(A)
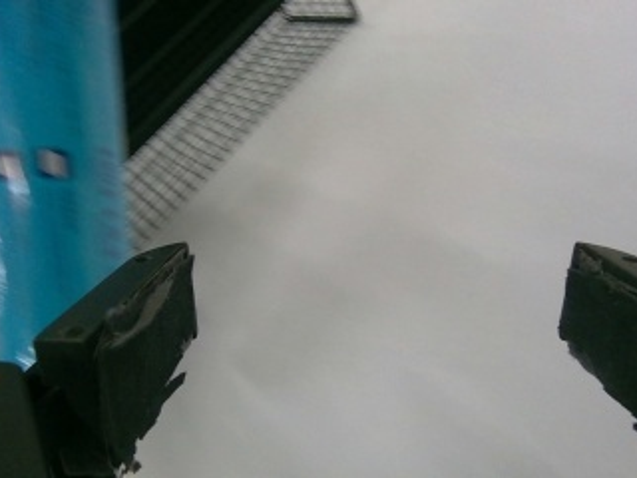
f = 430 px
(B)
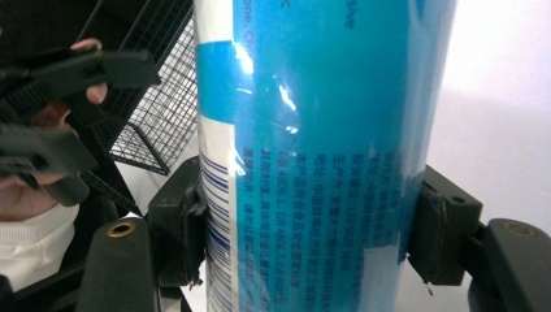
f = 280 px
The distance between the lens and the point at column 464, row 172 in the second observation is 16.7 centimetres.
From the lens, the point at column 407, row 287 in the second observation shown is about 16.8 centimetres away.
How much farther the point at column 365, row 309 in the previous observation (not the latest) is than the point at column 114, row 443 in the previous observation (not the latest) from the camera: 18.7 centimetres.
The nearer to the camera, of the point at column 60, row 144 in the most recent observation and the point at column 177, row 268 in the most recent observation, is the point at column 177, row 268 in the most recent observation.
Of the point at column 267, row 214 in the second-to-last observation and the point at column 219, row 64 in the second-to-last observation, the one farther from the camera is the point at column 219, row 64 in the second-to-last observation.
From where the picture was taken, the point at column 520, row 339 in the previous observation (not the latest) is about 20.0 centimetres away.
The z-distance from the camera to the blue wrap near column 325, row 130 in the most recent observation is 5.4 centimetres.
